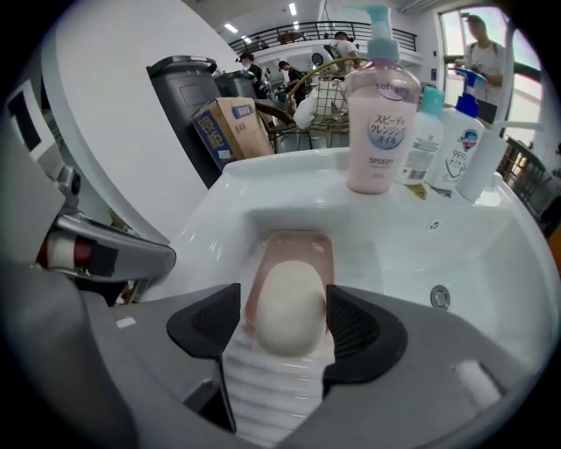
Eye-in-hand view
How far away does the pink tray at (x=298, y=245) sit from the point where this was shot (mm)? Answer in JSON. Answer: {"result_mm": 170}
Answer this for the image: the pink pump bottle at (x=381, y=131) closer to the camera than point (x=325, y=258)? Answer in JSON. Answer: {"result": true}
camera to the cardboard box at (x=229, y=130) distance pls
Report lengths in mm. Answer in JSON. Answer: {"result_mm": 511}
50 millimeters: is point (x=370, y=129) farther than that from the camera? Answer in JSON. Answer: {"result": true}
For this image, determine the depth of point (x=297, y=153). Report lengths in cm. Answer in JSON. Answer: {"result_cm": 20.5}
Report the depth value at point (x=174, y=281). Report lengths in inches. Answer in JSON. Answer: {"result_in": 4.4}
